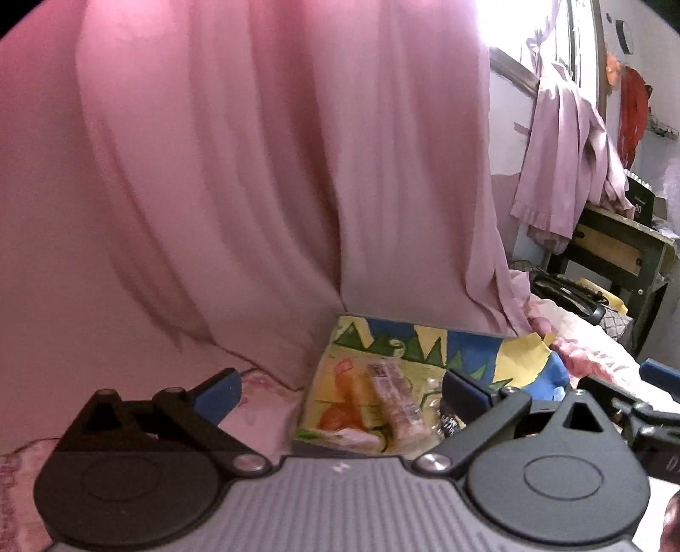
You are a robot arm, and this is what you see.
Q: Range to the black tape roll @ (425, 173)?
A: The camera can't see the black tape roll from here.
